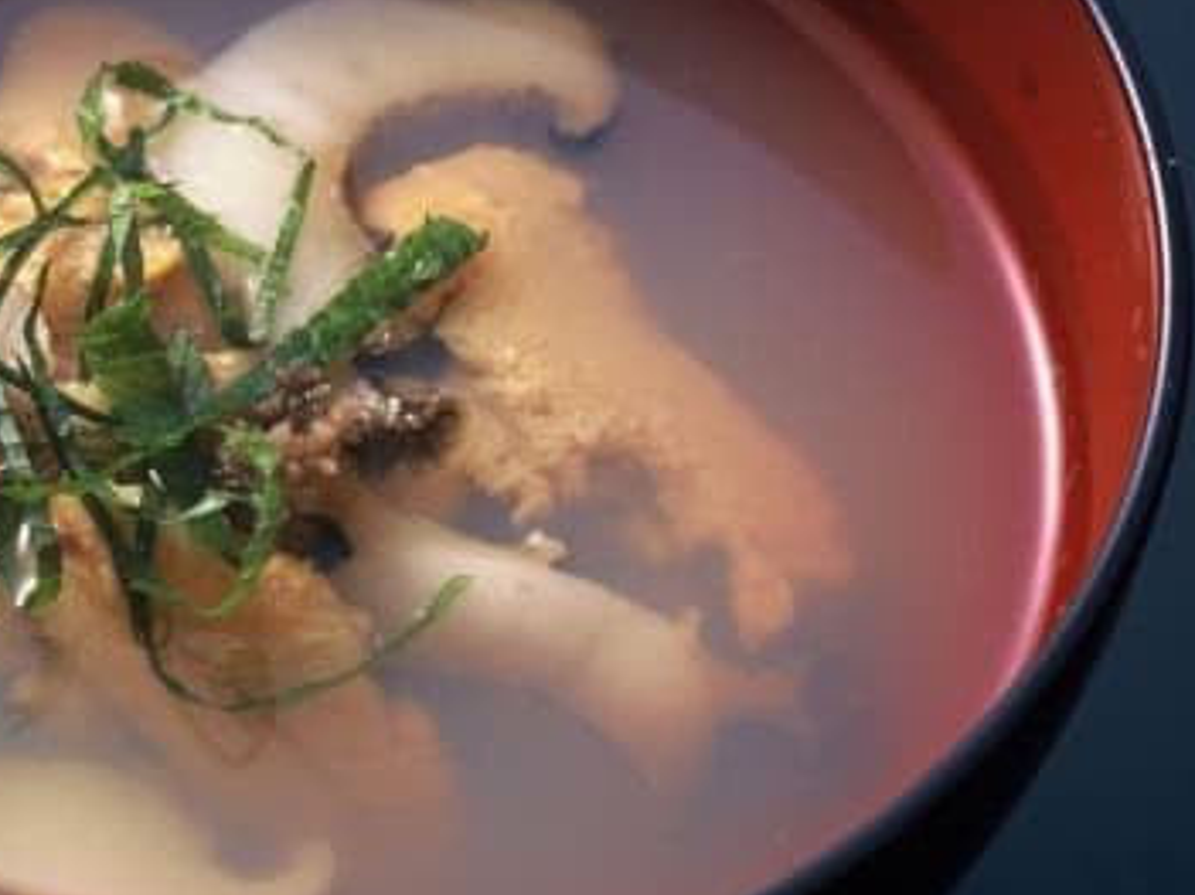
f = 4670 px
Check whether the distance from the camera to the brown food piece @ (607, 389) is below 20 centimeters.
1) Yes
2) No
2

Find the depth of the soup @ (185, 420).
1) 41.8 centimeters
2) 26.0 centimeters
2

What depth would a depth sensor at the camera report for the green herb garnish @ (117, 348)?
1) 12.9 centimeters
2) 26.0 centimeters
3) 6.4 centimeters
2

Under 40 centimeters from the camera, the spot at pixel (199, 539)?
1) Yes
2) No
1

Distance, the soup @ (185, 420) to the brown food piece @ (607, 389)?
1) 2.7 centimeters
2) 1.7 centimeters
1

